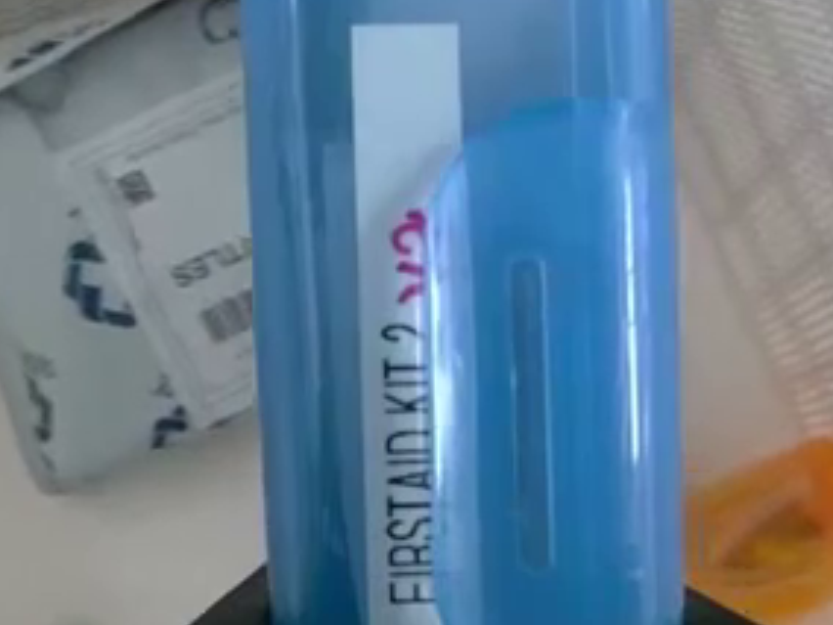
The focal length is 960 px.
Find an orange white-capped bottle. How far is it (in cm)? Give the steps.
Location: (796, 535)
Opposite edges: (751, 467), (820, 603)
Size in the image = √((820 - 751)² + (603 - 467)²) = 153 px
Actual size ≈ 3.9 cm
Distance from the camera = focal length × actual size / size in the image = 960 × 3.9 / 153 = 24.5 cm
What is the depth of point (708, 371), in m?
0.273
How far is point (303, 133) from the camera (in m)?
0.081
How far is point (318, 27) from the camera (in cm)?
8.1
